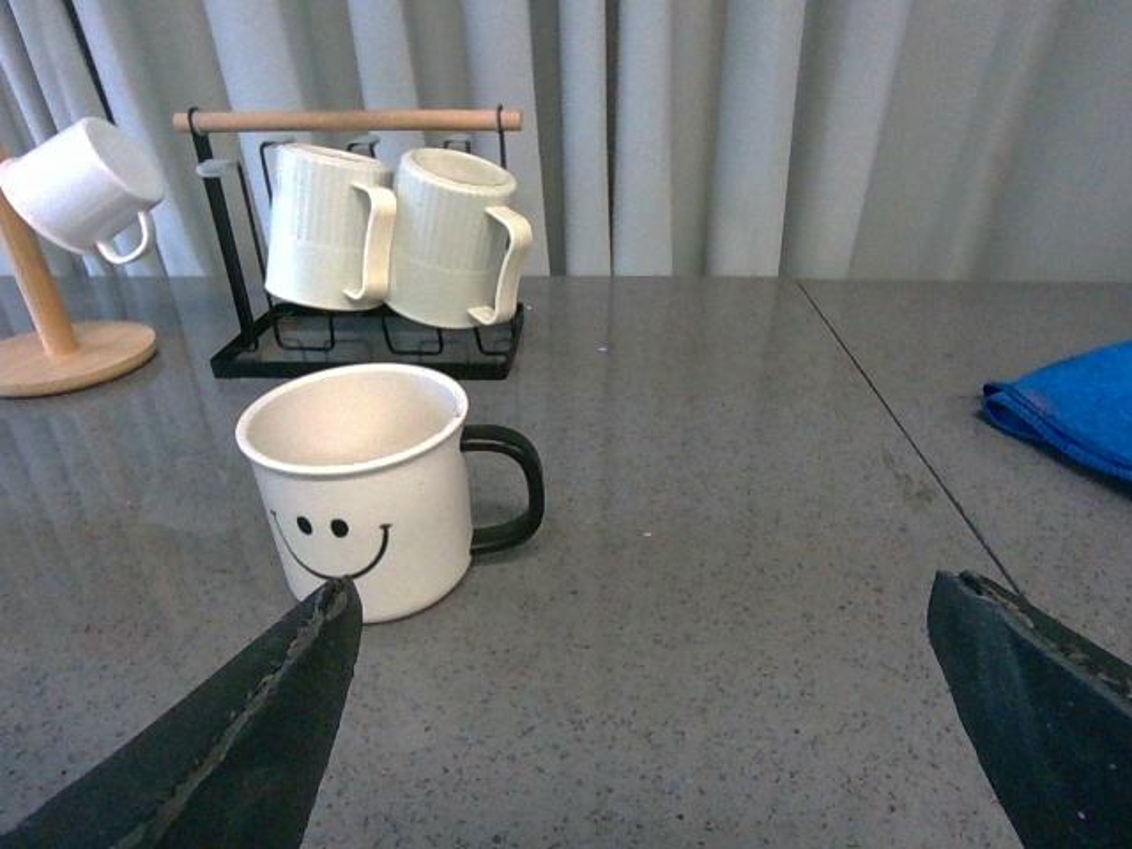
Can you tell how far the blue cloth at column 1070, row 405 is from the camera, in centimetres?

Roughly 42.5 cm

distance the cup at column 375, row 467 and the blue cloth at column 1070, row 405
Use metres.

Roughly 0.412 m

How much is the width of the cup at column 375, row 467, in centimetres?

Roughly 11.2 cm

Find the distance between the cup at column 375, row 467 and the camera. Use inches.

Roughly 10.5 in

